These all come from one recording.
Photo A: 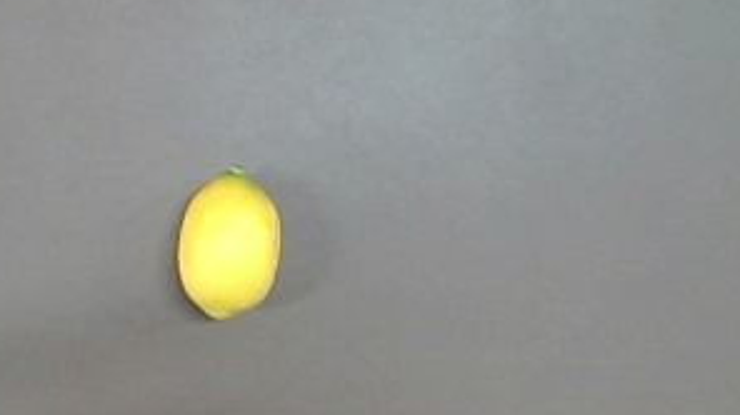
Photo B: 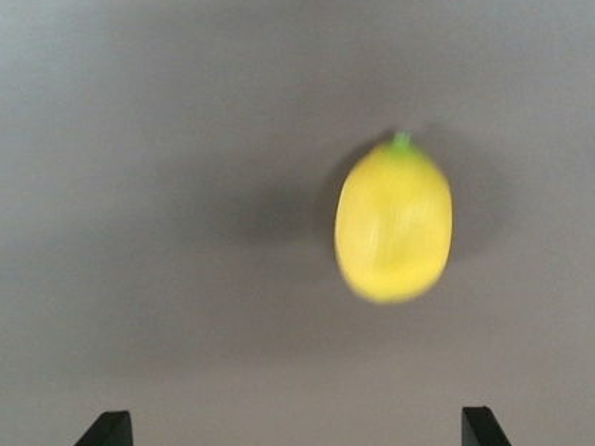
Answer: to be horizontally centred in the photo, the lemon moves left.
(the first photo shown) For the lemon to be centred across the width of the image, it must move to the right.
